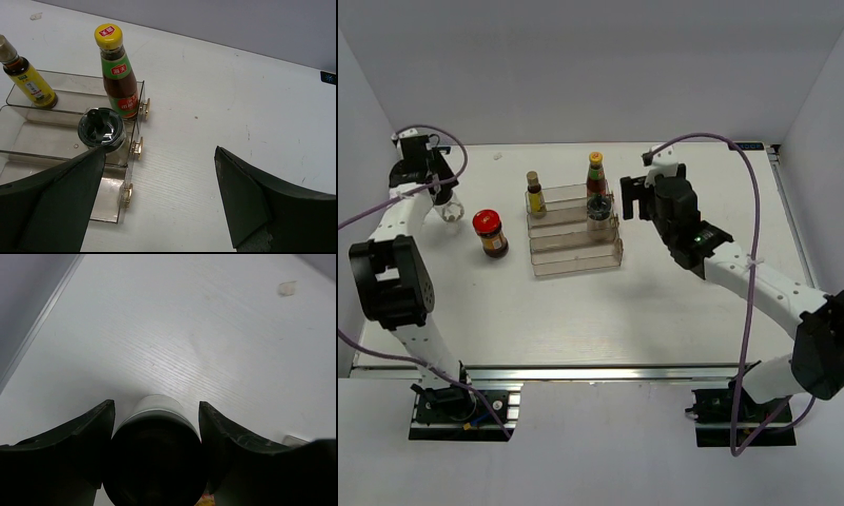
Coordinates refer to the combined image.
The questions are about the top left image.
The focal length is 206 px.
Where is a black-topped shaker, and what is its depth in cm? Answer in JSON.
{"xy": [100, 130], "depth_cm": 27.3}
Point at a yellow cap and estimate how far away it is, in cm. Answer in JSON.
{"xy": [109, 37], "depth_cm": 24.1}
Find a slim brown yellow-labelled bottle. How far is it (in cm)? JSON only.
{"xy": [25, 79], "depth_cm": 32.6}
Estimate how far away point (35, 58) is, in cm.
45.4
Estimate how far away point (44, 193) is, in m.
0.08
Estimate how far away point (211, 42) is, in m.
0.51
